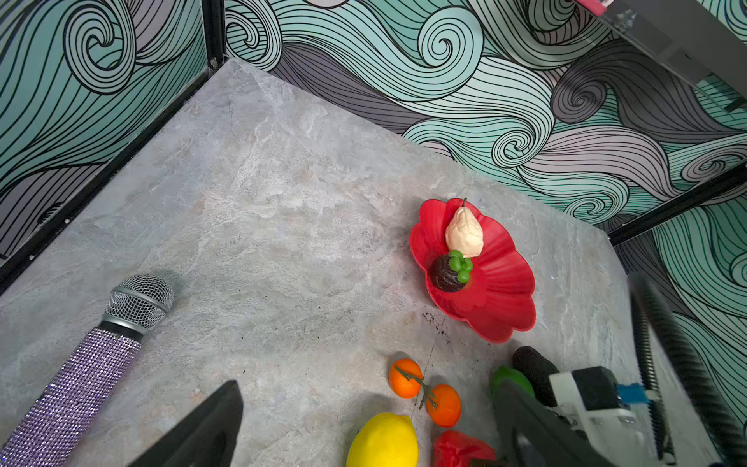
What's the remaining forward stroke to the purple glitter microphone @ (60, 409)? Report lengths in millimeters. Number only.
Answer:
66
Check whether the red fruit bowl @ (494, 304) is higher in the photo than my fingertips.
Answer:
Yes
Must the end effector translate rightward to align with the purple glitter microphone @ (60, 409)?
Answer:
No
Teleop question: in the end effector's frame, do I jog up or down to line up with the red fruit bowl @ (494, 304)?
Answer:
down
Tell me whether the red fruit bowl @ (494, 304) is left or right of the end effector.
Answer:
right
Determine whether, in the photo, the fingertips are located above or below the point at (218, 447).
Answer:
Above
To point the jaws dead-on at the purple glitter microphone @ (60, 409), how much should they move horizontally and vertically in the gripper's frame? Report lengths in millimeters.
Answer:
left 235, down 111
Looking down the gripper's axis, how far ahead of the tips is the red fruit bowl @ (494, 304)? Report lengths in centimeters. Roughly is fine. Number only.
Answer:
30
